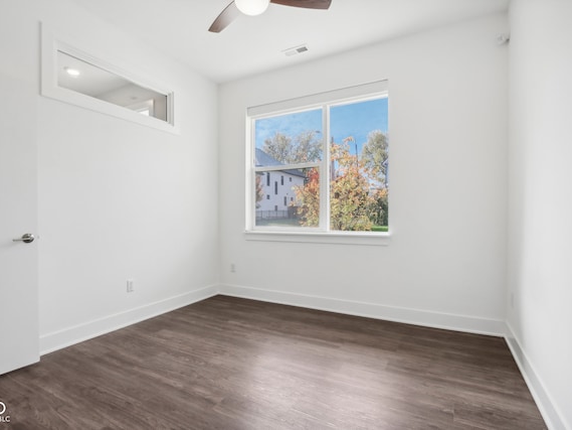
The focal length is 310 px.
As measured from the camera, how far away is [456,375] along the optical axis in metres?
2.08

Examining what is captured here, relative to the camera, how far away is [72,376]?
81.2 inches

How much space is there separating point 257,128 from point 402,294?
2.70 metres

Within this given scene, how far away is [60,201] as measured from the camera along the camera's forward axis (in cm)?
252

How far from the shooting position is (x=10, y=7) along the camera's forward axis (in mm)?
2221

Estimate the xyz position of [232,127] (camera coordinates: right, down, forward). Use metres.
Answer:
(-0.72, -1.18, 4.17)

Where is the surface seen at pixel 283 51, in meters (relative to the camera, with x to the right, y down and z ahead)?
(-0.02, -1.79, 3.38)

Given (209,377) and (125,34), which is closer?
(209,377)

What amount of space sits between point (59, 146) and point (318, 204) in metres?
2.56

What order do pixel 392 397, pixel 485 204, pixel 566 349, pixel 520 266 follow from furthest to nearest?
pixel 485 204 → pixel 520 266 → pixel 392 397 → pixel 566 349

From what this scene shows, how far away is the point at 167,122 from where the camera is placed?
3.52 m

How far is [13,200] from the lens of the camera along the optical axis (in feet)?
7.00

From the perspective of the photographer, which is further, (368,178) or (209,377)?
(368,178)

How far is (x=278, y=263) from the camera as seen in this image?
151 inches

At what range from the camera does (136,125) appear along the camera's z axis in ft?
10.3

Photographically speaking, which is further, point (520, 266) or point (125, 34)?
point (125, 34)

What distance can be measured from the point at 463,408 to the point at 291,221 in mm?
2554

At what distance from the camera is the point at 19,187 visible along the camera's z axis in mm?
2160

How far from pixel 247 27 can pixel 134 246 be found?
7.95 ft

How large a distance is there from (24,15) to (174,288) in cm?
276

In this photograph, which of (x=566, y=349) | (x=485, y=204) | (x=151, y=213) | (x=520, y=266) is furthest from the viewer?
(x=151, y=213)

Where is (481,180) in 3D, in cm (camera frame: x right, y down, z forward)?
(176, -31, 279)

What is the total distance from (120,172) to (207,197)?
4.12 feet
